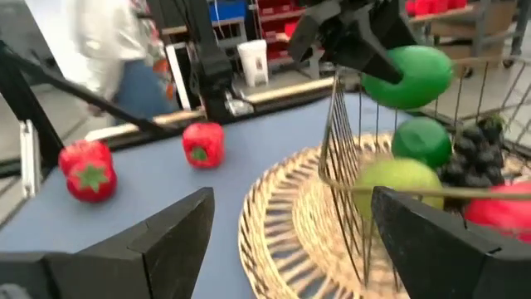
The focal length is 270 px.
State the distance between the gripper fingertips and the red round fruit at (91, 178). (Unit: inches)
Around 15.5 inches.

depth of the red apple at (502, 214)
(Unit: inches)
Around 7.7 inches.

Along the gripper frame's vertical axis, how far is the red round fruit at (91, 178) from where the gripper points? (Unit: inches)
4.8 inches down.

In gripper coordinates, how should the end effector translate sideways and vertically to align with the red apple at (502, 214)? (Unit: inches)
6.4 inches right; 2.2 inches down.

